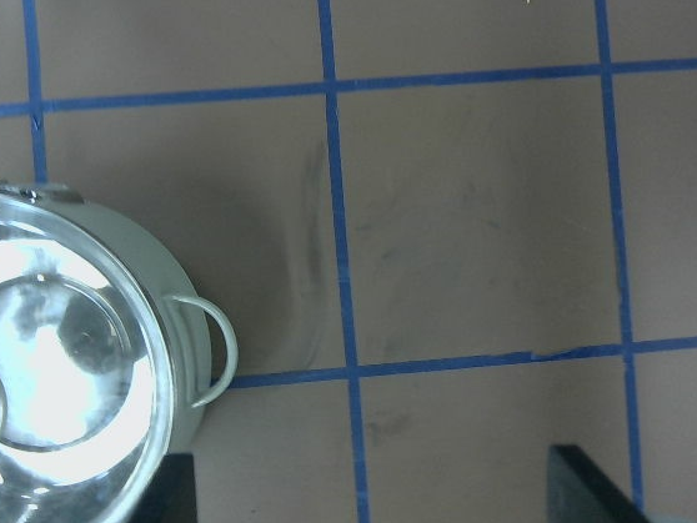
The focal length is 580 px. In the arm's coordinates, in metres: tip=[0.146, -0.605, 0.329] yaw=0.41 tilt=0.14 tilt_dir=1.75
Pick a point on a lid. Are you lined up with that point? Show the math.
Lid: pixel (25, 293)
Where the gripper would land: (328, 332)
Offset right in the image ≈ -0.224 m
Offset up in the image ≈ 0.039 m
Image right, in the arm's axes = (cos(yaw), sin(yaw)) = (cos(0.41), sin(0.41)) = (0.917, 0.399)
Image up, in the arm's axes = (-sin(yaw), cos(yaw)) = (-0.399, 0.917)
Move = offset right · image right + offset up · image up = -0.224 · (0.917, 0.399) + 0.039 · (-0.399, 0.917) = (-0.221, -0.054) m
New position = tip + move = (0.146, -0.605) + (-0.221, -0.054) = (-0.075, -0.659) m
Distance to move = √((-0.221)² + (-0.054)²) = 0.228 m
Lined up (within 0.02 m)? 0.228 ≥ 0.02, so no
